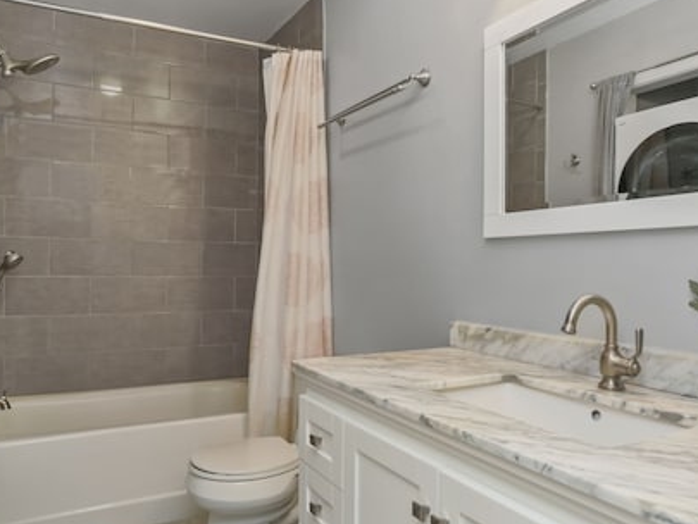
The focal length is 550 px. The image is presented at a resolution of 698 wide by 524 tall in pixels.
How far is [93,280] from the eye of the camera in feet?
9.66

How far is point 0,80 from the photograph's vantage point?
8.97 feet

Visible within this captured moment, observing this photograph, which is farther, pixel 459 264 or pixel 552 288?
pixel 459 264

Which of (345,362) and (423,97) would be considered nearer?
(345,362)

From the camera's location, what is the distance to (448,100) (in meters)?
1.86

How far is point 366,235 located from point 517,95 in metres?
0.91

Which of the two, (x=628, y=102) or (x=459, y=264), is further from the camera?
(x=459, y=264)

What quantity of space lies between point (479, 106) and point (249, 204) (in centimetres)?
192

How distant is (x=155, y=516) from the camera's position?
2.35 metres

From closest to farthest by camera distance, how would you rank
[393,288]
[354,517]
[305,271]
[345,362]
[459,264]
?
[354,517], [345,362], [459,264], [393,288], [305,271]

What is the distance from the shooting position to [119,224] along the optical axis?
3004mm

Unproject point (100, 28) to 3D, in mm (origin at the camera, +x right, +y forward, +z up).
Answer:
(-1344, 2950, 1260)

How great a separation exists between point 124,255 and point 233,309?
70 cm

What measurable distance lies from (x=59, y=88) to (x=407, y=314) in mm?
2222

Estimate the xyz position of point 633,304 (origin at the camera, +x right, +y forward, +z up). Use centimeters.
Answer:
(66, 129, -10)

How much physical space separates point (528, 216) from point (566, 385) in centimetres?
50

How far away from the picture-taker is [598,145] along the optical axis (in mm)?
1384

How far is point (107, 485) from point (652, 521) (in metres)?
2.25

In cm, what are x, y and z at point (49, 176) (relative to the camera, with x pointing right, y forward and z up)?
(-158, 285, 45)

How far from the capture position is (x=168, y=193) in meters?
3.12

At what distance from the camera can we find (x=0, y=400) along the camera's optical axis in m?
2.22

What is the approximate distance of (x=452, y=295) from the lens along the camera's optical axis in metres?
1.84

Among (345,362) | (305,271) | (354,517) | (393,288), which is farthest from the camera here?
(305,271)
